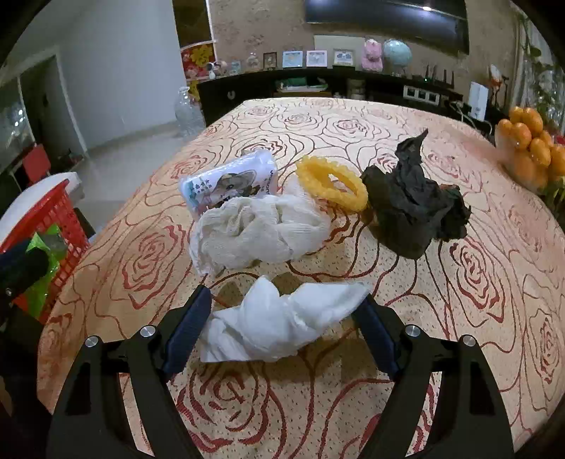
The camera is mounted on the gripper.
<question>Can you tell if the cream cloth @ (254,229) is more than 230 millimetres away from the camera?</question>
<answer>no</answer>
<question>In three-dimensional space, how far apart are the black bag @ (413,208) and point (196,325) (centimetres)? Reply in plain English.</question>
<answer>The distance separating the black bag @ (413,208) and point (196,325) is roughly 12.7 centimetres.</answer>
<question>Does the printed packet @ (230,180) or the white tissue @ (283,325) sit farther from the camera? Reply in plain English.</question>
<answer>Of the printed packet @ (230,180) and the white tissue @ (283,325), the more remote from the camera is the printed packet.</answer>
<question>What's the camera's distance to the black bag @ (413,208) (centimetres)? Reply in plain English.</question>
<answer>The black bag @ (413,208) is at a depth of 10.5 centimetres.</answer>
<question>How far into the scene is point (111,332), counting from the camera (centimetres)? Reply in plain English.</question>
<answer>Point (111,332) appears at a camera distance of 10.7 centimetres.</answer>
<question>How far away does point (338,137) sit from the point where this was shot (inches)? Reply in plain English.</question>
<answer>From where the picture was taken, point (338,137) is about 11.2 inches away.</answer>
